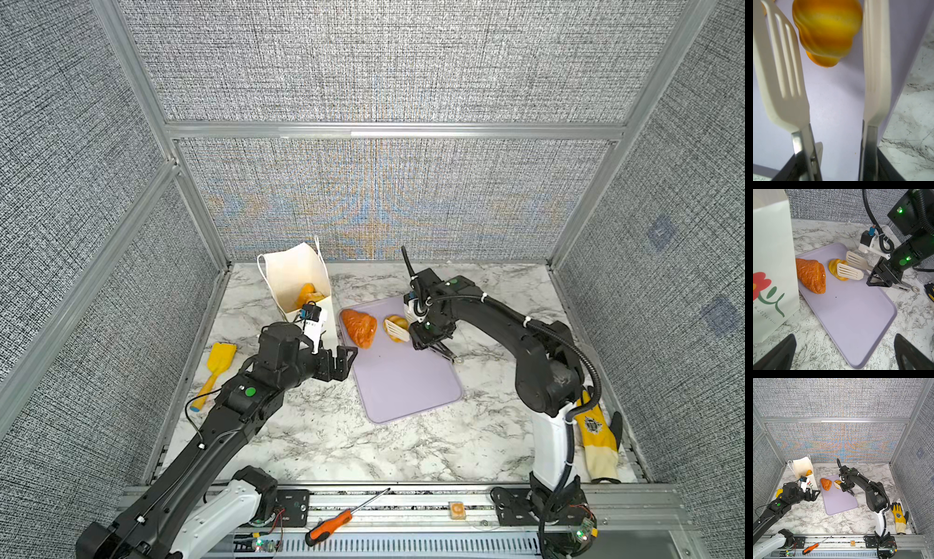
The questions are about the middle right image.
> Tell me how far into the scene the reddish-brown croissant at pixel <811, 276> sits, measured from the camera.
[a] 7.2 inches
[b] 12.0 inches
b
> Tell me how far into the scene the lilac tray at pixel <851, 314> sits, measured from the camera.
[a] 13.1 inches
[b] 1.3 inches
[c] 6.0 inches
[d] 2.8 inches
a
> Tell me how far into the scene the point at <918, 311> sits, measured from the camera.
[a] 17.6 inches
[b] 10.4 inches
a
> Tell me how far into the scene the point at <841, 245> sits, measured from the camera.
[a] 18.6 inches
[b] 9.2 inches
a
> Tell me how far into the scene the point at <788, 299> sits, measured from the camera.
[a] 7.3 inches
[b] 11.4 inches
a
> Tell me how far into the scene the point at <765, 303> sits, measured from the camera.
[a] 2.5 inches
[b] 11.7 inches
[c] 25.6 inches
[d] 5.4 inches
d
